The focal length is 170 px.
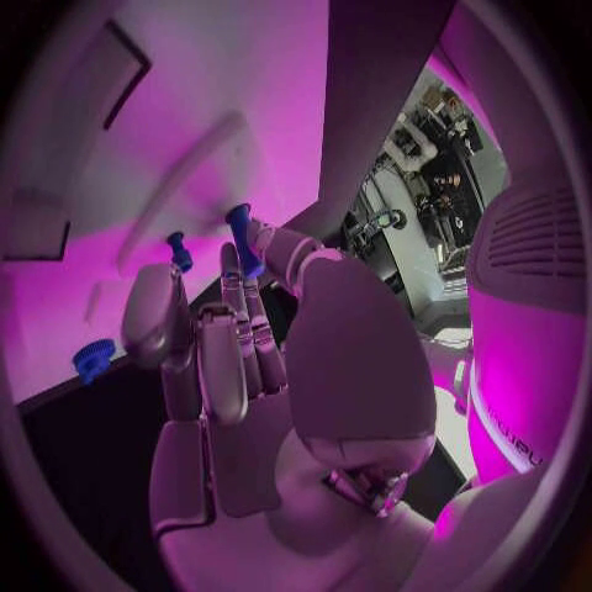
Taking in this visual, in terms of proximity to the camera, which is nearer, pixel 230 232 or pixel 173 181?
pixel 173 181

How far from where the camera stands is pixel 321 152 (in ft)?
0.406

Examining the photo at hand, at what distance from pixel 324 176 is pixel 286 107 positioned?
11.2 centimetres

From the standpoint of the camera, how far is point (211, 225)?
111 mm

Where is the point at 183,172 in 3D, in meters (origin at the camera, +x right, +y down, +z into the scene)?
(-0.053, -0.047, 0.062)

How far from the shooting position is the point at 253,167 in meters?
0.092

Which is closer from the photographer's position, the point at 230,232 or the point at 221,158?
the point at 221,158

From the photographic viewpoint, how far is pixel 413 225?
2236 mm

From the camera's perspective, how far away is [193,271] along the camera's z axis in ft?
0.514

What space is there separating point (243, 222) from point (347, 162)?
140 mm

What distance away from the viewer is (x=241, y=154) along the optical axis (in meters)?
0.076

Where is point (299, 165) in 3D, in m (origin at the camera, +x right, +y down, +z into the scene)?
(0.005, -0.085, 0.123)

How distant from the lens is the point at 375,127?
0.411ft

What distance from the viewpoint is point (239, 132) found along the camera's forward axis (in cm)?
6.4

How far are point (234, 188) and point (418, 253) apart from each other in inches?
124.59

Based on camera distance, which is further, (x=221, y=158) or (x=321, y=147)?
(x=321, y=147)

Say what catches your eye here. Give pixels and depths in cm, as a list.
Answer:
- blue peg (241,236): 11.4 cm

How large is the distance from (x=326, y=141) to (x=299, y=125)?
0.137 ft
